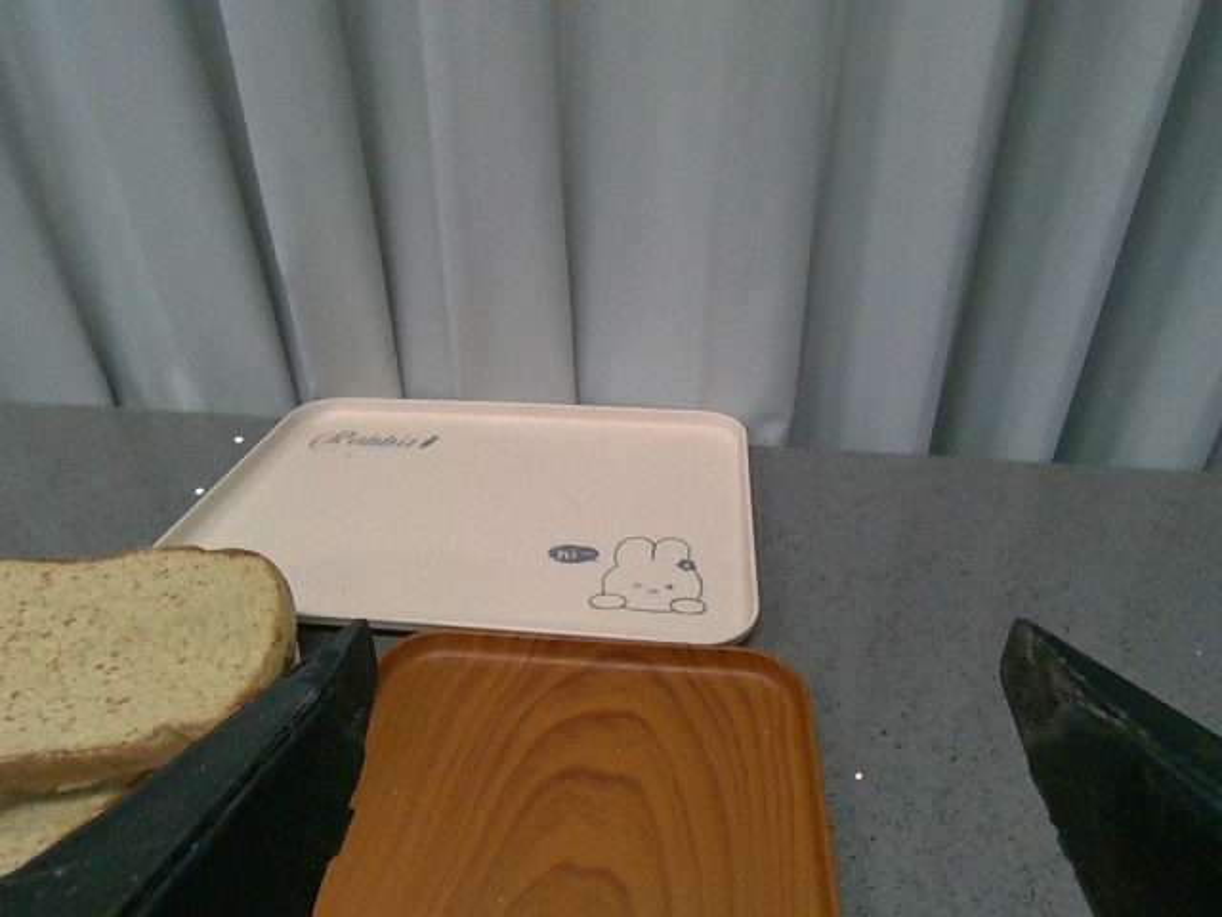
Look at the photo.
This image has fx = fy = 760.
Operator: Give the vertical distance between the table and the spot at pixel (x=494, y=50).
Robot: It's 28.5 cm up.
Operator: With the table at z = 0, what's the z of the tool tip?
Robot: I'd estimate 23.2 cm.
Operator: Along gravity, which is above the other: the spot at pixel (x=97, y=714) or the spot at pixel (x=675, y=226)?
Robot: It's the spot at pixel (x=675, y=226).
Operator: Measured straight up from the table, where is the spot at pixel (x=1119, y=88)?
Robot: It's 26.5 cm up.
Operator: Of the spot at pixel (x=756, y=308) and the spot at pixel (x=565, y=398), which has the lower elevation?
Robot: The spot at pixel (x=565, y=398) is lower.
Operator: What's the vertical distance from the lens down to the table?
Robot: It's 30.2 cm up.
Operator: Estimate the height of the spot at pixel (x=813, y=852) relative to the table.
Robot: Its height is 0.0 cm.
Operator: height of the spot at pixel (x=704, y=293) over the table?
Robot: It's 12.5 cm up.
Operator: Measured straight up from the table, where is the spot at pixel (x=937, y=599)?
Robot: Its height is 0.0 cm.
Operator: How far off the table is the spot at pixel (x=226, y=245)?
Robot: Its height is 15.3 cm.
